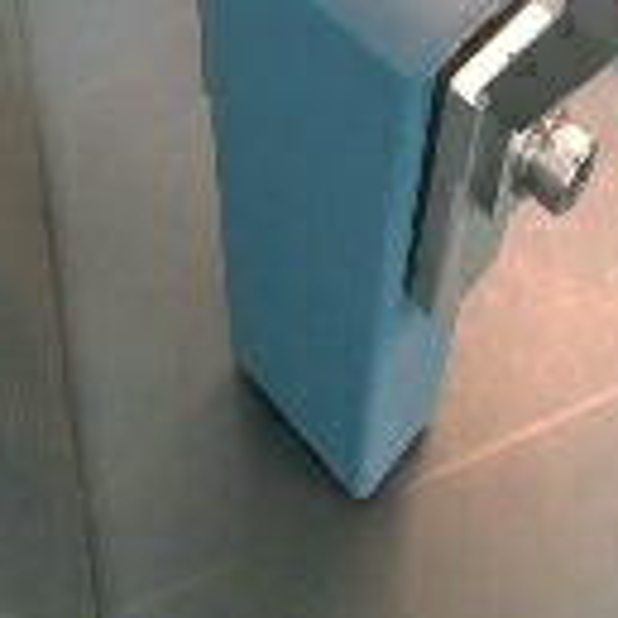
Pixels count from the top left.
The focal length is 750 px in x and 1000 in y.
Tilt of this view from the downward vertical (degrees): 37
